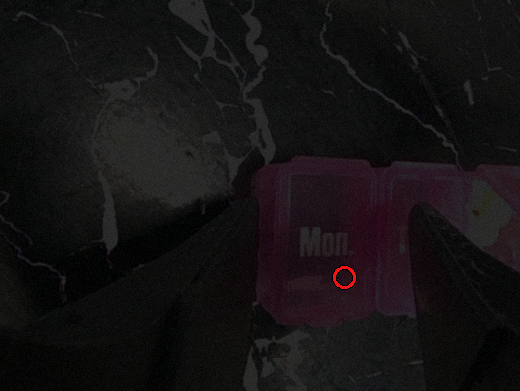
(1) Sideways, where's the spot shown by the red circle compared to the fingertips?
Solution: Right: 0.3 cm
